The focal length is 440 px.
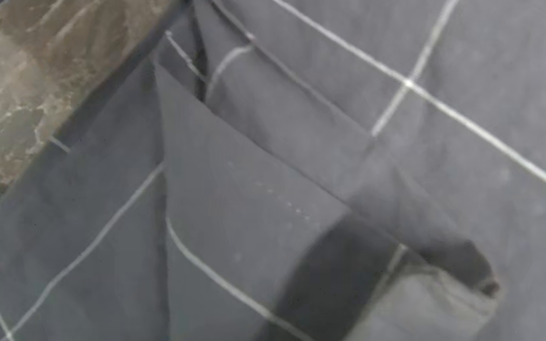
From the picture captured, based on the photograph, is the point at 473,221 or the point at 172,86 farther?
the point at 172,86

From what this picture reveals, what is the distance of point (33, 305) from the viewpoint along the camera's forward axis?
0.493 ft

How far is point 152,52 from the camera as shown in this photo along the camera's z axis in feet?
0.508

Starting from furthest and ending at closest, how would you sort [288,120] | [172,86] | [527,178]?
1. [172,86]
2. [288,120]
3. [527,178]

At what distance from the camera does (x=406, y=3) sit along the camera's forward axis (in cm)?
11.8

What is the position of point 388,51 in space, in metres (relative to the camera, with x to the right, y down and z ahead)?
(0.032, -0.030, 0.116)

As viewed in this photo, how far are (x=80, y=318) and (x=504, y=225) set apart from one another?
0.125m

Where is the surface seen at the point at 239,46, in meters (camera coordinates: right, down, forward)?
(-0.008, -0.033, 0.133)

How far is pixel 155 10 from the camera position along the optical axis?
0.526ft

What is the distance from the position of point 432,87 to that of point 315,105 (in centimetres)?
3.1

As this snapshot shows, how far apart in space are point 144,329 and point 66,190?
0.052 m

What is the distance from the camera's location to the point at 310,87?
4.71 inches

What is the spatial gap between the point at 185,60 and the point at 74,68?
4.7cm

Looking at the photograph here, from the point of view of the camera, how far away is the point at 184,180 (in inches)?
5.04

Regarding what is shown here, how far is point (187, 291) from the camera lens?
4.75 inches

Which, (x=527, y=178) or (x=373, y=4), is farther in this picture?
(x=373, y=4)

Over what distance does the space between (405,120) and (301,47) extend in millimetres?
36

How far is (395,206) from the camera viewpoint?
0.343 feet

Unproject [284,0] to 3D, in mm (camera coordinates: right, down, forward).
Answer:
(5, -46, 133)

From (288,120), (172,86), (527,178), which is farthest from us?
(172,86)

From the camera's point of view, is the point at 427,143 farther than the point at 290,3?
No

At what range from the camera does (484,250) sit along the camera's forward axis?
9.7 centimetres

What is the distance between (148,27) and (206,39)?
0.030 m
